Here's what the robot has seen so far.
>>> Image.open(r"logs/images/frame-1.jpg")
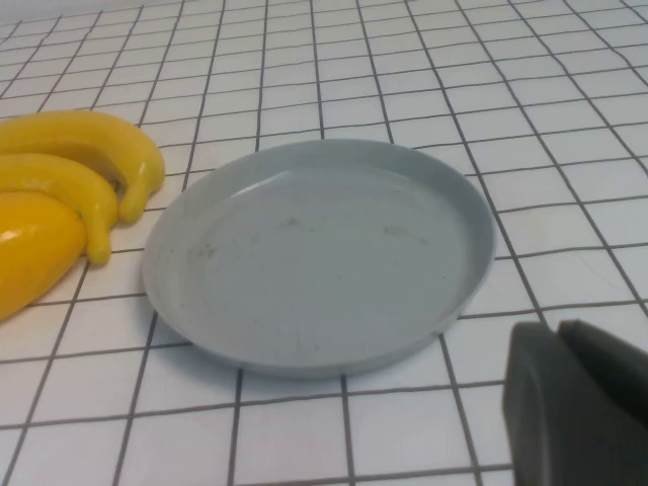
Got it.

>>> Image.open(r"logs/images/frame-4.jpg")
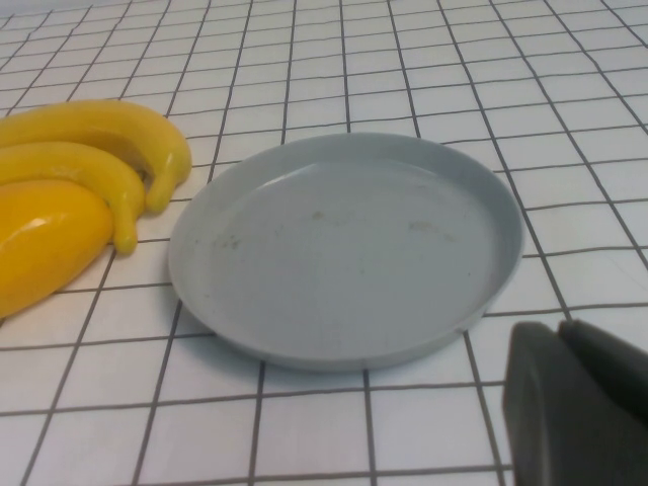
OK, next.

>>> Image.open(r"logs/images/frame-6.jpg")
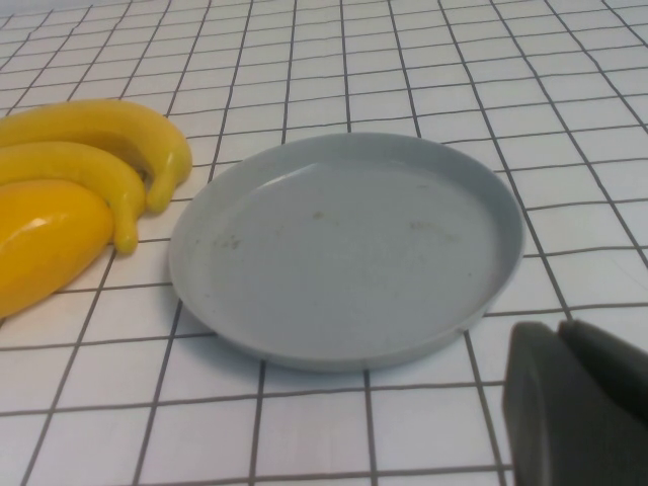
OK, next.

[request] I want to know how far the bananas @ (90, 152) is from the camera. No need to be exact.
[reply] The bananas @ (90, 152) sits about 40 cm away.
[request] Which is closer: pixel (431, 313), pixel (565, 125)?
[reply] Pixel (431, 313), I think.
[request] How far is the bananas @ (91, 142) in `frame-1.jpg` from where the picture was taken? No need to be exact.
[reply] 43 cm from the camera.
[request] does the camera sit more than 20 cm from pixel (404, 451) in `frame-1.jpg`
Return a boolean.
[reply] True
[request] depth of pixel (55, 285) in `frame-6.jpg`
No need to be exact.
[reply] Looks like 34 cm.
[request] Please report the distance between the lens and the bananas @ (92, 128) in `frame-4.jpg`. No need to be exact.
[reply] Estimated at 44 cm.
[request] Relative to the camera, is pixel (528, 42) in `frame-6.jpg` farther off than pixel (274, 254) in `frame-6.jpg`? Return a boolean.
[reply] True
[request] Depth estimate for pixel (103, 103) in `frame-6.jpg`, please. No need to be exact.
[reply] Roughly 45 cm from the viewpoint.
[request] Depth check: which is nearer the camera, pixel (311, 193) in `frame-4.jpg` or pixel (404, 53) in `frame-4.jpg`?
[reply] Closer: pixel (311, 193) in `frame-4.jpg`
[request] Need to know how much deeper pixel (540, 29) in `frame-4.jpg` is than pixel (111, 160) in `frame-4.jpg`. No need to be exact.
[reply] About 14 cm further away.
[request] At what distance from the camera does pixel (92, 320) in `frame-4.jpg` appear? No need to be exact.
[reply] 33 cm or so.
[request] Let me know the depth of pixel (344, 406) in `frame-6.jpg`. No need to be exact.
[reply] It's 27 cm away.
